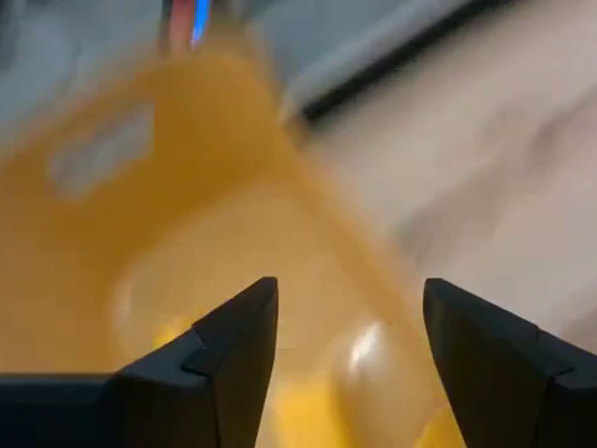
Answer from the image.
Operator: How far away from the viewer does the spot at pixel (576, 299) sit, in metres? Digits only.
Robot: 0.211
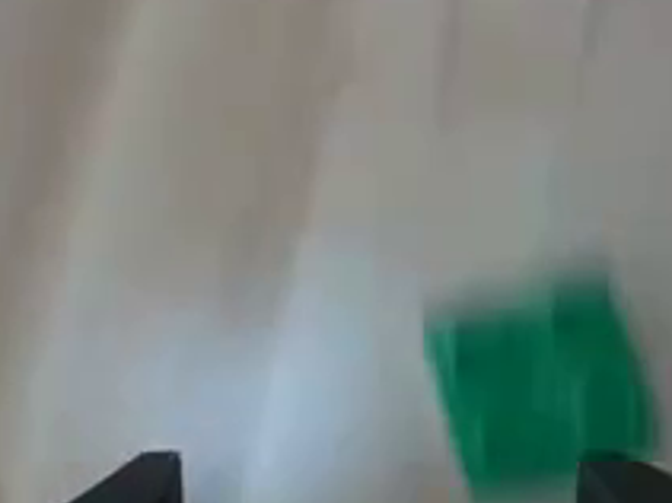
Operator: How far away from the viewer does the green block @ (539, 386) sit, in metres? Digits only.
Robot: 0.170
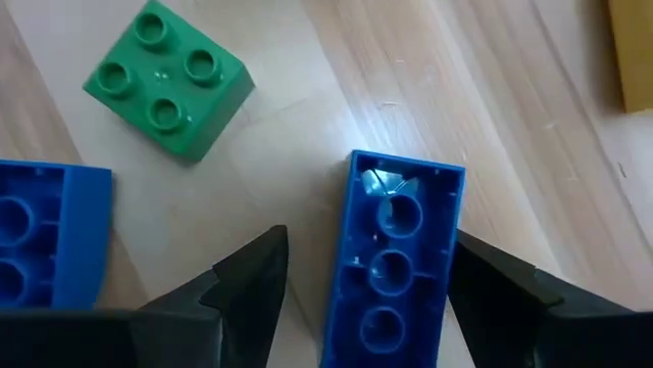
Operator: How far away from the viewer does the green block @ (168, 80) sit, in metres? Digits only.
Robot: 0.085
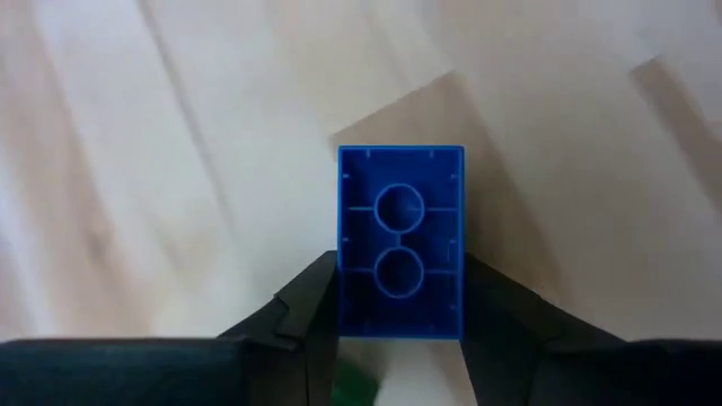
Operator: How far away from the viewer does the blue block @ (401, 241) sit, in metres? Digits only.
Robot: 0.094
